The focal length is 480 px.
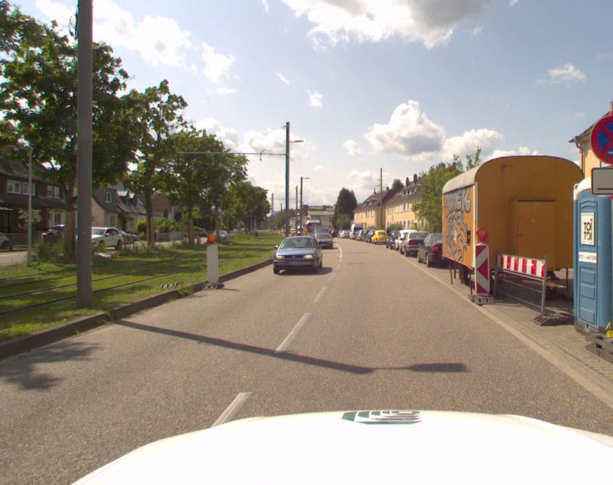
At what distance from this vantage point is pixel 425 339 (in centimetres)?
651

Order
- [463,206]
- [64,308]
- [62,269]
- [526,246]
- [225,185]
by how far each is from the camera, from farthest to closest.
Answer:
[225,185] → [62,269] → [463,206] → [64,308] → [526,246]

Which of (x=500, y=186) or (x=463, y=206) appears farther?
(x=463, y=206)

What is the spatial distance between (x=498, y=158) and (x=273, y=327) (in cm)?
590

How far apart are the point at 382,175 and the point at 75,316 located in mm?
64675

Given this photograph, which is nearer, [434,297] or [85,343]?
[85,343]

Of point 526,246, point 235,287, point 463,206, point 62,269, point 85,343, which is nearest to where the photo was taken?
point 85,343

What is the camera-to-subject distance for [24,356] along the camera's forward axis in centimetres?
658

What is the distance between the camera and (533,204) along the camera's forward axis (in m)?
9.28

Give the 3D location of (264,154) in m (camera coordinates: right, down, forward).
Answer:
(-3.06, -6.92, 38.27)

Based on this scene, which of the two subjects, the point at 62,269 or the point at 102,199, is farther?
the point at 102,199

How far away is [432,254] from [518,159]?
9.11 meters

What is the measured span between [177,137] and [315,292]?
2963cm

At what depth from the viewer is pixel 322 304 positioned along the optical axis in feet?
32.9

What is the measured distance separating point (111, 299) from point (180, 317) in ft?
8.75

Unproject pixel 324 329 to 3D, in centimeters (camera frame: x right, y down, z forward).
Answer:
(32, 133, 745)

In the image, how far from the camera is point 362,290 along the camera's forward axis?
12059 mm

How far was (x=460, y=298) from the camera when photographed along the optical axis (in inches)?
400

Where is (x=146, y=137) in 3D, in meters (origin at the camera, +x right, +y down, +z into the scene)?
(-9.41, -6.28, 30.40)

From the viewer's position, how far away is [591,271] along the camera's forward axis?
5.85 m

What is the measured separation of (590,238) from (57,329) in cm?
774

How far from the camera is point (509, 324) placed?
7.18m

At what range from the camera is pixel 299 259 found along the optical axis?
18129 mm
